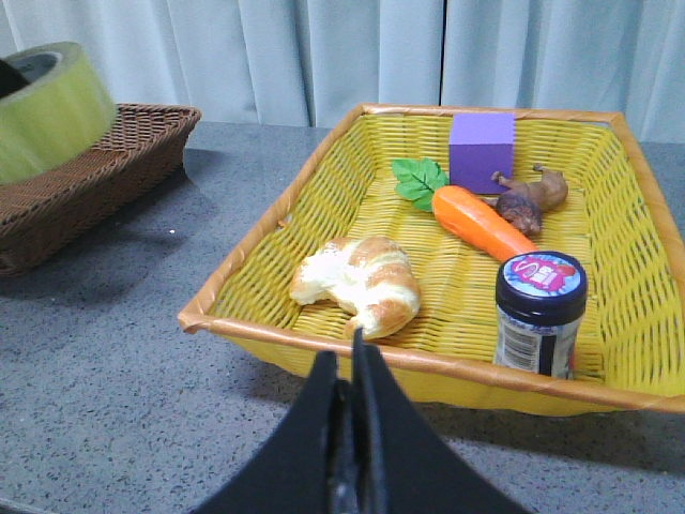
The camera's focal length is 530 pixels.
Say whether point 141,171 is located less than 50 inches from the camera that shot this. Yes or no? yes
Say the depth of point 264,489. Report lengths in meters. 0.066 meters
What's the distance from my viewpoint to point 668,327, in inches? 12.1 inches
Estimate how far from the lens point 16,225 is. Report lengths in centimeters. 42.7 centimeters
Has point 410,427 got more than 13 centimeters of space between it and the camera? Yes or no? no
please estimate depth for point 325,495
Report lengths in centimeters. 6.5 centimeters
